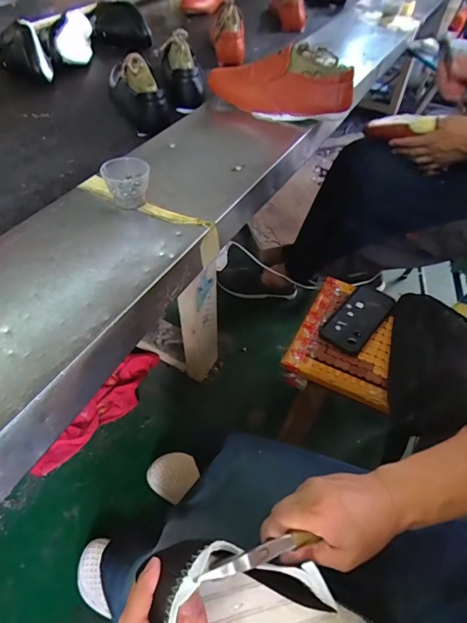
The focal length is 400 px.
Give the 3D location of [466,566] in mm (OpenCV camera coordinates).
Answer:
(235, 256, 400)

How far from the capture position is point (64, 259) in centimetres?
49.3

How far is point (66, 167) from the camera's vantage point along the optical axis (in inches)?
27.13

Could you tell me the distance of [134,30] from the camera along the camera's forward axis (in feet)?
3.446

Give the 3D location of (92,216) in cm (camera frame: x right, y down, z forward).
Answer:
(-19.6, -13.1, 55.3)

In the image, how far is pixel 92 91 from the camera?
876 millimetres

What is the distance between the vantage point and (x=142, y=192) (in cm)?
55.2

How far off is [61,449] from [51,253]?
2.430ft

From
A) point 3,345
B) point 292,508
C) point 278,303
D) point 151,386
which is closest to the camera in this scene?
point 292,508

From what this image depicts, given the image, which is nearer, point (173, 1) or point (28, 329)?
point (28, 329)

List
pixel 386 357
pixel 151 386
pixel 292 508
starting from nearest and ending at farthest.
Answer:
pixel 292 508
pixel 386 357
pixel 151 386

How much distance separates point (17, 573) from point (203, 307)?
0.718 m

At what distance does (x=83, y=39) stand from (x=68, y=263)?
854 mm

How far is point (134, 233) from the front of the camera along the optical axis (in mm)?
528

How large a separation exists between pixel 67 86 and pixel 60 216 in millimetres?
555

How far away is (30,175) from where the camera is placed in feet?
2.223

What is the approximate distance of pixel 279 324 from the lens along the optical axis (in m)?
1.337

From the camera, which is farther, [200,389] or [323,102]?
[200,389]

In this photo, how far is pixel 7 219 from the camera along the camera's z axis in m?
0.606

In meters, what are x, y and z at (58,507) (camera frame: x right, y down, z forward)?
(-0.423, 0.475, 0.961)

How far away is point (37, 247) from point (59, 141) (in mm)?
360

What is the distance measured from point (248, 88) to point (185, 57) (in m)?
0.142

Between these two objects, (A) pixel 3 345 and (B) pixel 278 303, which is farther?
(B) pixel 278 303
